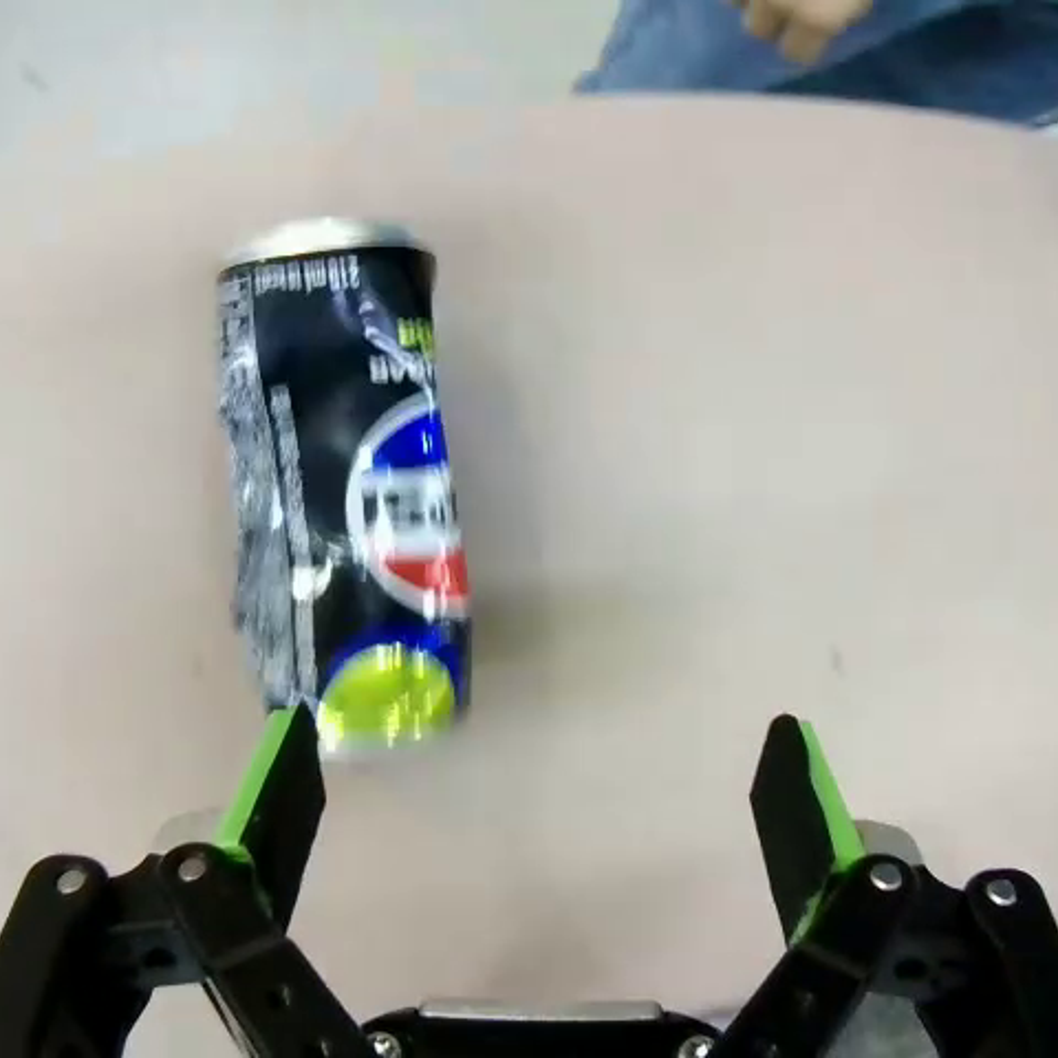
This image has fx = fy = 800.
the black can at column 349, row 585 physical width (m): 0.049
the black can at column 349, row 585 estimated length (m): 0.117
the black can at column 349, row 585 depth (from camera) (m): 0.172
